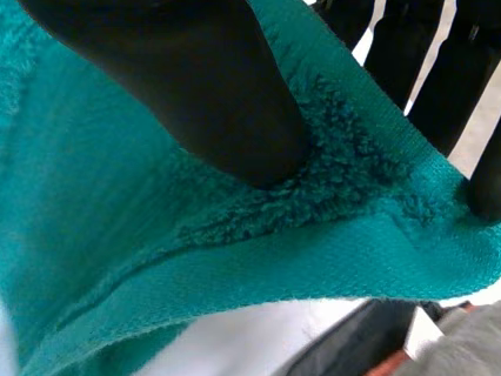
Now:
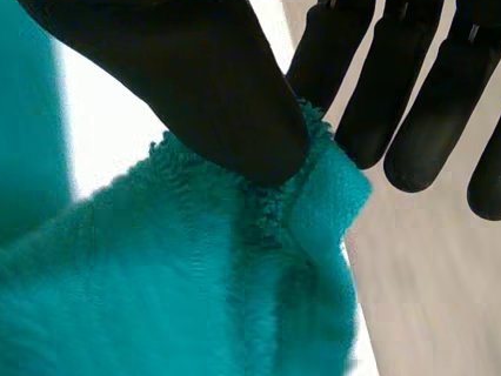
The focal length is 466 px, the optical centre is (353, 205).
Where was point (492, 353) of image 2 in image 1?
out of view
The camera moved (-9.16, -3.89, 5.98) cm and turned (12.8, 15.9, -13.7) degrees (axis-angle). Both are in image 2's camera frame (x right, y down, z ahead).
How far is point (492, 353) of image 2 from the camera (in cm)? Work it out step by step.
Same point in image 1: out of view, so can't triangulate
Depth ≈ 59.5 cm
